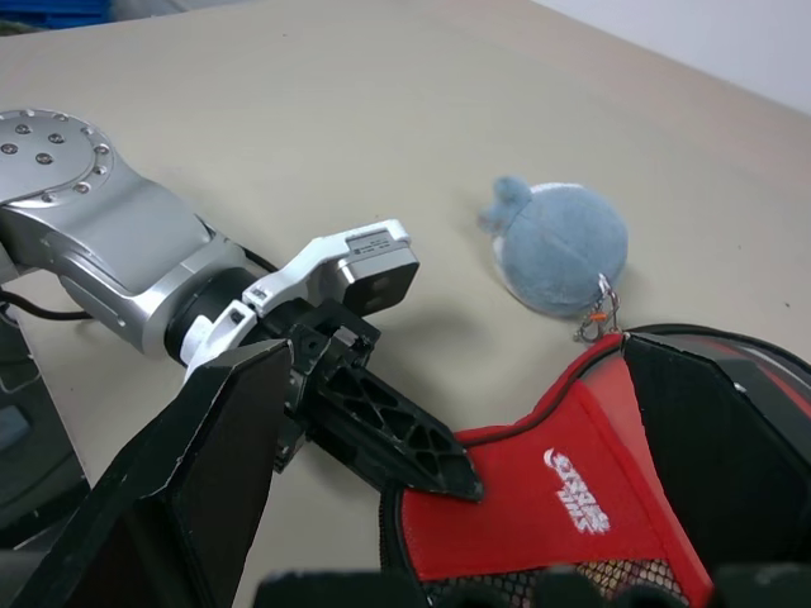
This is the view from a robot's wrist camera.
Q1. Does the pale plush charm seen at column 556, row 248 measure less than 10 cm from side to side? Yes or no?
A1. Yes

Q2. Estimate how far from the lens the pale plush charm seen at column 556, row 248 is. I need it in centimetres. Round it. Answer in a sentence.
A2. Measured from the camera, the pale plush charm seen at column 556, row 248 is 28 cm away.

